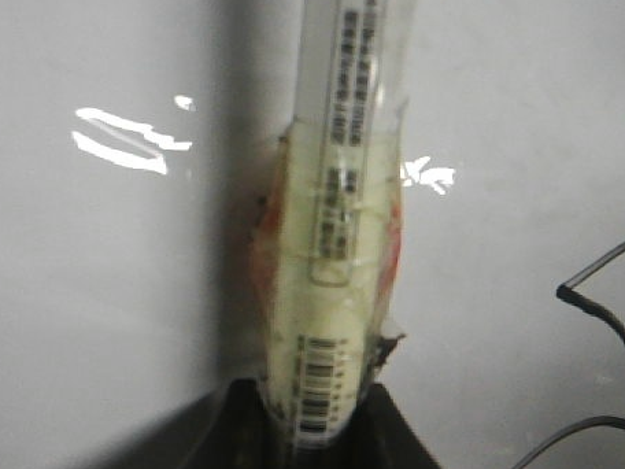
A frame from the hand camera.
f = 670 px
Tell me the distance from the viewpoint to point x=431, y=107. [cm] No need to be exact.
That's 14 centimetres.

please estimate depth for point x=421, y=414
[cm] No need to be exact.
That's 16 centimetres.

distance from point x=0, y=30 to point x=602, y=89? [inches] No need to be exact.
Just about 5 inches.

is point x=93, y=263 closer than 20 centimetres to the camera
yes

